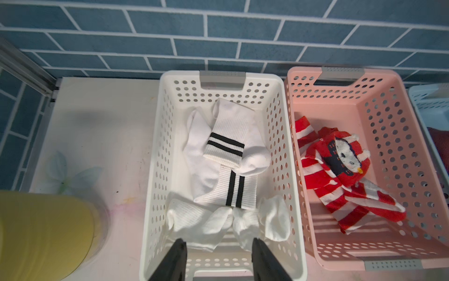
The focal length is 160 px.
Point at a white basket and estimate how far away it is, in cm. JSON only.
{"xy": [183, 95], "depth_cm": 30.8}
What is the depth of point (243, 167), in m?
0.300
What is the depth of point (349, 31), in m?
0.272
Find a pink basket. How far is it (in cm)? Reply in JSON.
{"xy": [367, 108], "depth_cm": 33.8}
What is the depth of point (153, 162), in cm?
22.5
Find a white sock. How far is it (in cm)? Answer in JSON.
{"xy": [201, 226], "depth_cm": 26.5}
